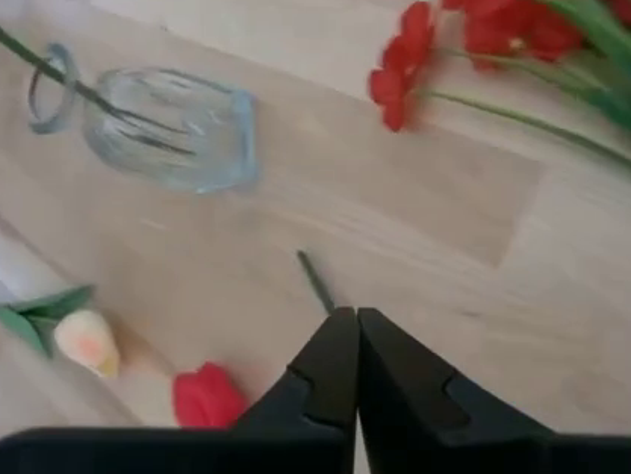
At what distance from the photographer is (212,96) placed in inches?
11.50

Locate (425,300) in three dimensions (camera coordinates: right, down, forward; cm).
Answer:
(5.1, 2.9, 22.6)

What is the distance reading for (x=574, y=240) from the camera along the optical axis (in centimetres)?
19.8

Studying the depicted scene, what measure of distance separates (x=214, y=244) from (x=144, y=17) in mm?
171

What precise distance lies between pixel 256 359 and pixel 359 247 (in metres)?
0.088

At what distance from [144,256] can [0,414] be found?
0.686 ft

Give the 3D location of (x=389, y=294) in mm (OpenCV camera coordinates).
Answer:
(36, 28, 235)

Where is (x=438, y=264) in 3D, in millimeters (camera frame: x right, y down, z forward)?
(56, 13, 224)

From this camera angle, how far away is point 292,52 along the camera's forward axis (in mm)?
272

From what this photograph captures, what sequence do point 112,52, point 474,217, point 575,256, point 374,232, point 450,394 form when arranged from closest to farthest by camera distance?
1. point 450,394
2. point 575,256
3. point 474,217
4. point 374,232
5. point 112,52

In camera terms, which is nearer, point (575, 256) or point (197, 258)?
point (575, 256)

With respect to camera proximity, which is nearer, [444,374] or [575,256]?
[444,374]

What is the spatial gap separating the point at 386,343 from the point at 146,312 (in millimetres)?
263

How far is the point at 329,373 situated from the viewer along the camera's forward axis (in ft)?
0.235

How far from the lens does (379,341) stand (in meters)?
0.086

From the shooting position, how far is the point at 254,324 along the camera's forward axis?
0.273 m

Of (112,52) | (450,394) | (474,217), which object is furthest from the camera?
(112,52)

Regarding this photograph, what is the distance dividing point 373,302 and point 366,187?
0.187ft

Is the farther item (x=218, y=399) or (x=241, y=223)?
(x=241, y=223)

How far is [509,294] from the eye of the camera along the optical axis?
20.8 centimetres

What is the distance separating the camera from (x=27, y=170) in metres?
0.393

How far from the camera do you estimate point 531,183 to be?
207 mm

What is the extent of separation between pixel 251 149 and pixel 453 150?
11.5 cm
